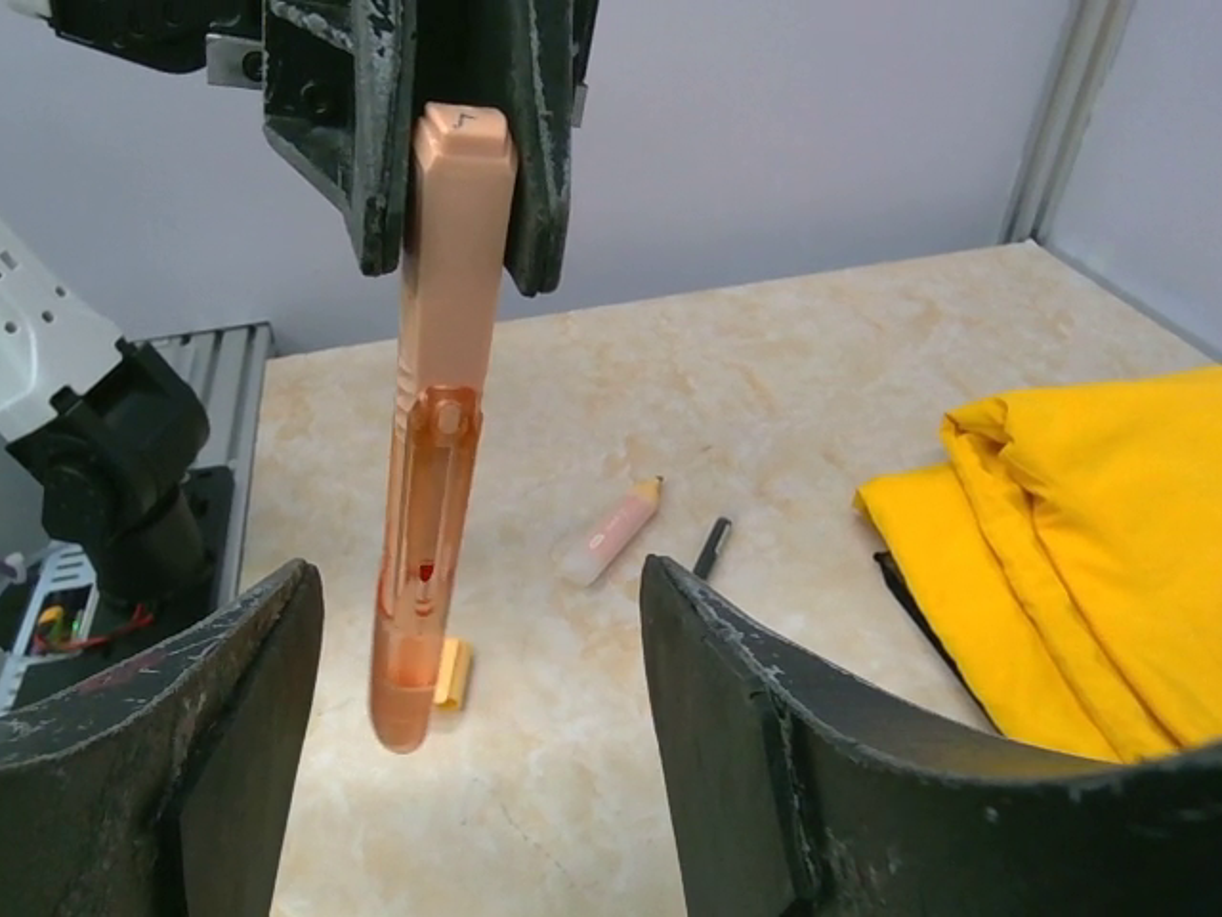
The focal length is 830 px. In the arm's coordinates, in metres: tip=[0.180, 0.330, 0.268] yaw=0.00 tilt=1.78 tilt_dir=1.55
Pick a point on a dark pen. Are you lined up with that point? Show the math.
Dark pen: at (711, 547)
Spot straight below the gripper: (482, 578)
Gap right in the image ~ 0.117 m
Gap up in the image ~ 0.250 m
Image right, in the arm's axes = (cos(yaw), sin(yaw)) = (cos(0.00), sin(0.00)) = (1.000, 0.000)
Image up, in the arm's axes = (-sin(yaw), cos(yaw)) = (0.000, 1.000)
Move = gap right * image right + gap up * image up = 0.117 * (1.000, 0.000) + 0.250 * (0.000, 1.000) = (0.117, 0.250) m
Target = tip + move = (0.180, 0.330) + (0.117, 0.250) = (0.297, 0.580) m
Length of the move = sqrt(0.117**2 + 0.250**2) = 0.276 m
Lined up (within 0.02 m)? 0.276 >= 0.02, so no
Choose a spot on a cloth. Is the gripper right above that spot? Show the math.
Cloth: at (1144, 537)
Spot straight below the gripper: (482, 578)
Gap right in the image ~ 0.317 m
Gap up in the image ~ 0.193 m
Image right, in the arm's axes = (cos(yaw), sin(yaw)) = (cos(0.00), sin(0.00)) = (1.000, 0.000)
Image up, in the arm's axes = (-sin(yaw), cos(yaw)) = (0.000, 1.000)
Move = gap right * image right + gap up * image up = 0.317 * (1.000, 0.000) + 0.193 * (0.000, 1.000) = (0.317, 0.193) m
Target = tip + move = (0.180, 0.330) + (0.317, 0.193) = (0.497, 0.523) m
Length of the move = sqrt(0.317**2 + 0.193**2) = 0.371 m
Lined up (within 0.02 m)? 0.371 >= 0.02, so no
